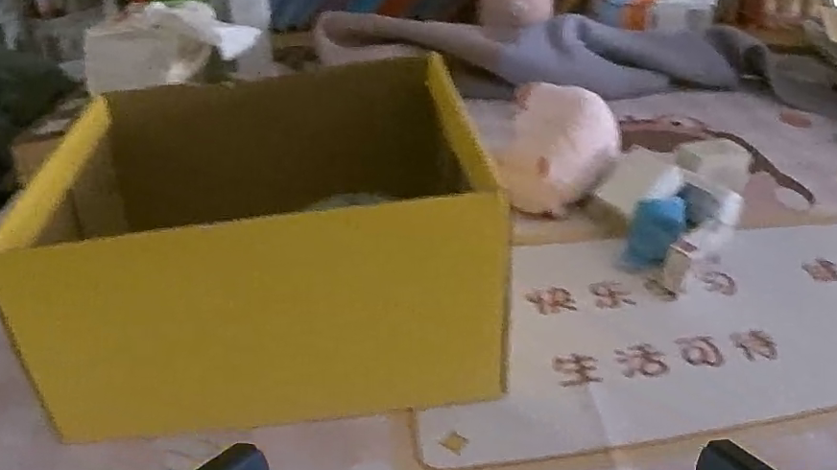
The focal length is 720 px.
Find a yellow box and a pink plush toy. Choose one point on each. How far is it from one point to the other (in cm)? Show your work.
Yellow box: at (159, 275), depth ≈ 28.7 cm
Pink plush toy: at (565, 145), depth ≈ 50.6 cm
Difference across the image ≈ 21.9 cm
Depth difference = 50.6 - 28.7 = 21.9 cm
Total distance = √(difference across the image² + depth difference²) = √(21.9² + 21.9²) = 31.0 cm
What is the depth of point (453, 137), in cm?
39.1
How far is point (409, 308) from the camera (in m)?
0.32
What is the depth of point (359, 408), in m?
0.35
